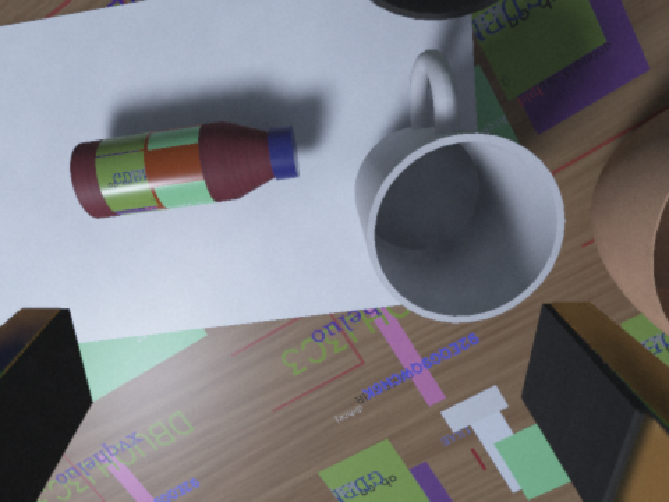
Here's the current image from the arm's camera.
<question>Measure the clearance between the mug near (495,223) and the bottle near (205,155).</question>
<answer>approximately 0.035 m</answer>
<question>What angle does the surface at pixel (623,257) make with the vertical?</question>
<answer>approximately 5°</answer>
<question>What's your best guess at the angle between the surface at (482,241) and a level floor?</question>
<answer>approximately 90°</answer>
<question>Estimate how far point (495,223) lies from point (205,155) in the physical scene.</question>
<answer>approximately 0.162 m</answer>
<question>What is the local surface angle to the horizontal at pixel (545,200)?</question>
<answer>approximately 90°</answer>
